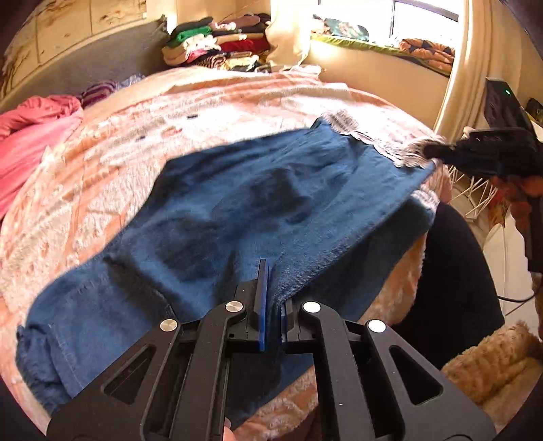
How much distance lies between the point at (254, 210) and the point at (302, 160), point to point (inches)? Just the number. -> 3.2
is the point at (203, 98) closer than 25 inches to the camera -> yes
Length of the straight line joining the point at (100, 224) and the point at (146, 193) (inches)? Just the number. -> 2.8
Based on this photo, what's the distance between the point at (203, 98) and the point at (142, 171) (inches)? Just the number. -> 11.8
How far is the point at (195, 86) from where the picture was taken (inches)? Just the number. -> 22.5
